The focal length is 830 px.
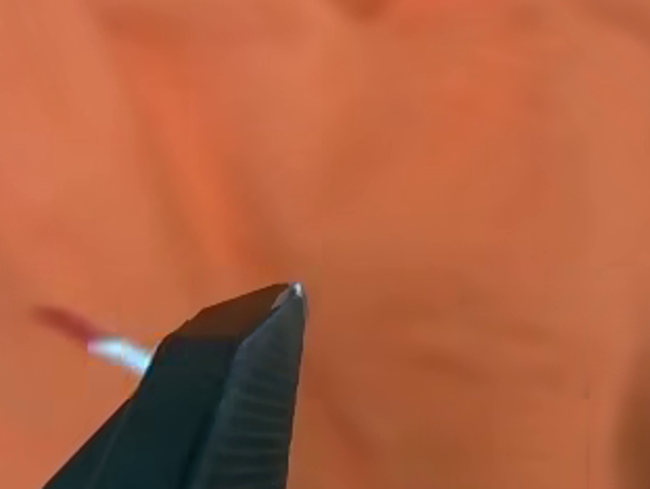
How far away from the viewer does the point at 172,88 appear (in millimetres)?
181

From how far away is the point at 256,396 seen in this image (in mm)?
81

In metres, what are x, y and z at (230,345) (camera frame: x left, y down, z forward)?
(0.009, 0.010, 0.080)

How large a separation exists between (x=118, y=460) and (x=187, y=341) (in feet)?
0.050

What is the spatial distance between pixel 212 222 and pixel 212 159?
0.015 metres

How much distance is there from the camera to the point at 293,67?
17.6cm

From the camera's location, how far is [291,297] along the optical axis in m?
0.100

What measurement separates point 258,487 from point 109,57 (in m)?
0.131

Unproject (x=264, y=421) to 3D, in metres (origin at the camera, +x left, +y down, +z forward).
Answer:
(0.006, 0.017, 0.084)

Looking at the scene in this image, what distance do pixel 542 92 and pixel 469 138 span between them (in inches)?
0.93

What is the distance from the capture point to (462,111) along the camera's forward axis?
0.583ft

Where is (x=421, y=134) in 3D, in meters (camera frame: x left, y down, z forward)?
(-0.020, -0.023, 0.173)

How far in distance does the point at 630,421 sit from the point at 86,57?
0.134m

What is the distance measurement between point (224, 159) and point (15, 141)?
0.041m

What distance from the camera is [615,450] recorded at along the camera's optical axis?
11.7cm

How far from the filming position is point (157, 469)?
0.068 m

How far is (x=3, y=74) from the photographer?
185 millimetres

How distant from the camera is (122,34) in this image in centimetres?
19.2
